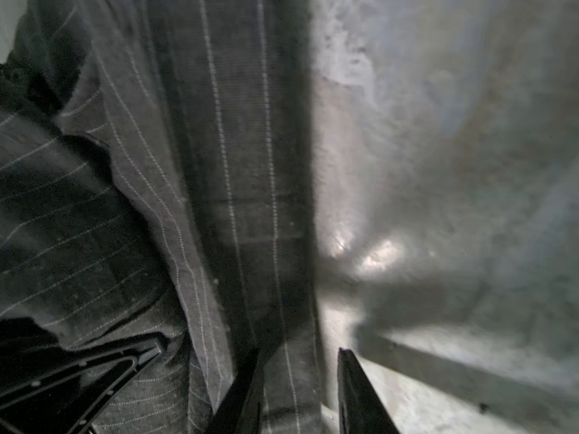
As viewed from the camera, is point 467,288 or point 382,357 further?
point 382,357

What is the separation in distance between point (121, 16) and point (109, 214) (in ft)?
0.24

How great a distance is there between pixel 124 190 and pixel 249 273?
0.07 meters

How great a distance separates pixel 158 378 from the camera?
14.8 centimetres

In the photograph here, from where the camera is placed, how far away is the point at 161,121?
69mm

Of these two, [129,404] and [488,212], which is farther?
[129,404]

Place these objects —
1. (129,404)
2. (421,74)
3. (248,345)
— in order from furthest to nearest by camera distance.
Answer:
(129,404)
(248,345)
(421,74)

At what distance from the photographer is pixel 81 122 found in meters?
0.10

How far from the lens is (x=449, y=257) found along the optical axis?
0.06 metres

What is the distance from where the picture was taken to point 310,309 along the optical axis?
3.83 inches

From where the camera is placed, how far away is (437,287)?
0.228 ft

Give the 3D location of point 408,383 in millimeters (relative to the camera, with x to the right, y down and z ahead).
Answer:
(41, 53, 90)

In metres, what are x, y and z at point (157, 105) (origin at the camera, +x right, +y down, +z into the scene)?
(-0.033, -0.027, 0.068)

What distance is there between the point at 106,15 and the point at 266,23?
0.138 feet

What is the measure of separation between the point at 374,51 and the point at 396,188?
0.097 ft

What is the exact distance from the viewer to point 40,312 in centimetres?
10.5

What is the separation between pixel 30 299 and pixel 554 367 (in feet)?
0.54

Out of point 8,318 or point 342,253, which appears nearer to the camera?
point 342,253

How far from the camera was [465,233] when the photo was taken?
6.0cm

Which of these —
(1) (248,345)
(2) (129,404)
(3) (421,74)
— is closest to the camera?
(3) (421,74)

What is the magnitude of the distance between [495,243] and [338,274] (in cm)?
4.5

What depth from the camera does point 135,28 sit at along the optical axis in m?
0.06

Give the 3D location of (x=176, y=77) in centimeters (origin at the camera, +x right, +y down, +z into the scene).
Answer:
(-2.7, -3.1, 6.4)
